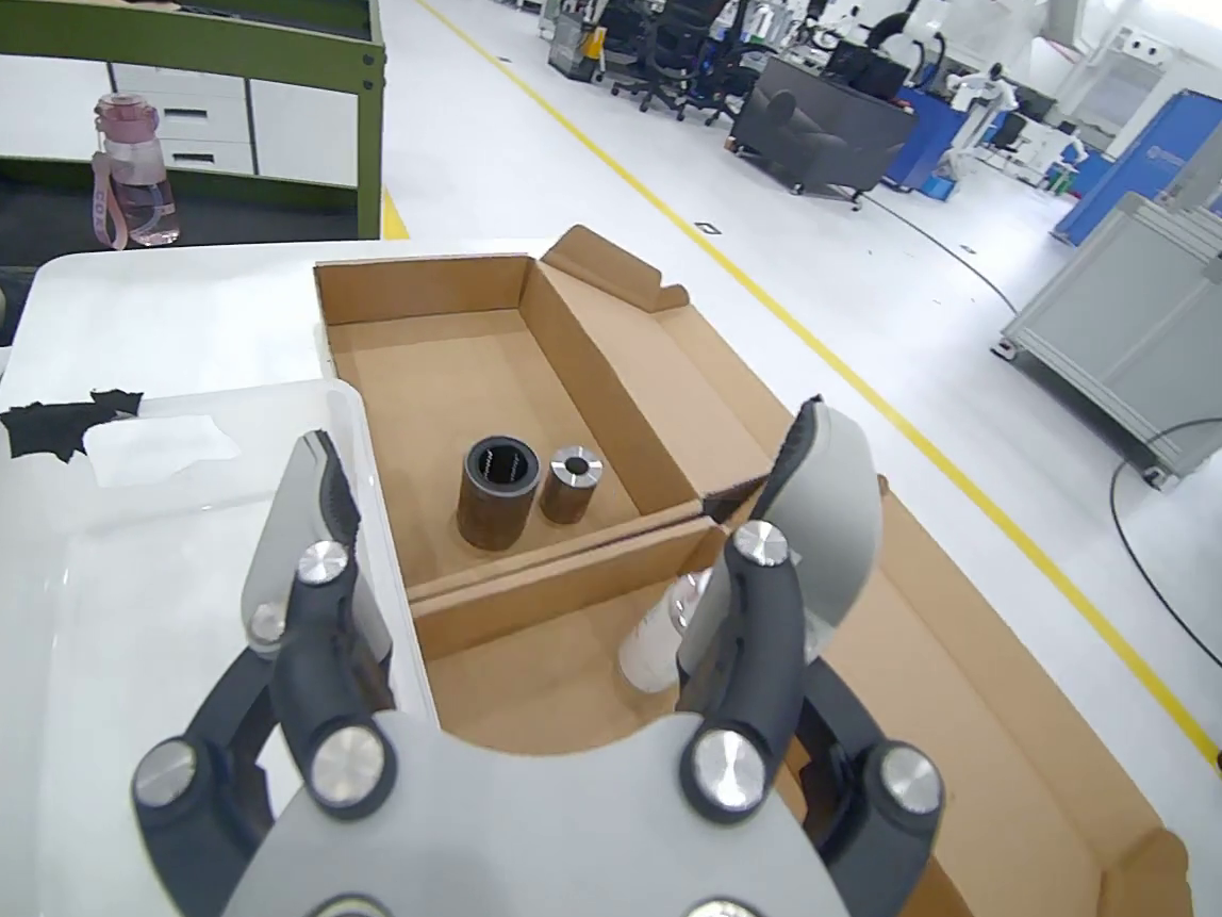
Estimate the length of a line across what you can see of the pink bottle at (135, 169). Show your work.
Actual span ~ 10.2 cm
Endpoints: (92, 174), (165, 166)
Span in the image = sqrt((165 - 92)**2 + (174 - 166)**2) = 73 px
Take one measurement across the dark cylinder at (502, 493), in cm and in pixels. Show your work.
Actual span ~ 4.9 cm
Endpoints: (459, 488), (533, 498)
Span in the image = sqrt((533 - 459)**2 + (498 - 488)**2) = 75 px
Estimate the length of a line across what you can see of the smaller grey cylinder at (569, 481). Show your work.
Actual span ~ 6.2 cm
Endpoints: (552, 522), (584, 449)
Span in the image = sqrt((584 - 552)**2 + (522 - 449)**2) = 80 px
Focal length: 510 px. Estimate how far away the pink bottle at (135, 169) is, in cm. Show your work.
Distance = focal length * actual span / span in the image = 510 * 10.2 / 73 = 71.3 cm
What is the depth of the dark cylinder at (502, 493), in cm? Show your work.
Distance = focal length * actual span / span in the image = 510 * 4.9 / 75 = 33.3 cm
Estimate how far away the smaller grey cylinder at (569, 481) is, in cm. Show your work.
Distance = focal length * actual span / span in the image = 510 * 6.2 / 80 = 39.5 cm
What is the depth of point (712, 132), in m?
4.027
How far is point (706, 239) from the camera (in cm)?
243.4
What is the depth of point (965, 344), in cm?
245.4
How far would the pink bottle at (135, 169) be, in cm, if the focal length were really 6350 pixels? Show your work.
Distance = focal length * actual span / span in the image = 6350 * 10.2 / 73 = 887.3 cm
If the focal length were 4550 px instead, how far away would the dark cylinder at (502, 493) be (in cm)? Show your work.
Distance = focal length * actual span / span in the image = 4550 * 4.9 / 75 = 297.3 cm
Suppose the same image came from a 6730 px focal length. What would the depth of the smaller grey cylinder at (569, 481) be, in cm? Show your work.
Distance = focal length * actual span / span in the image = 6730 * 6.2 / 80 = 521.6 cm
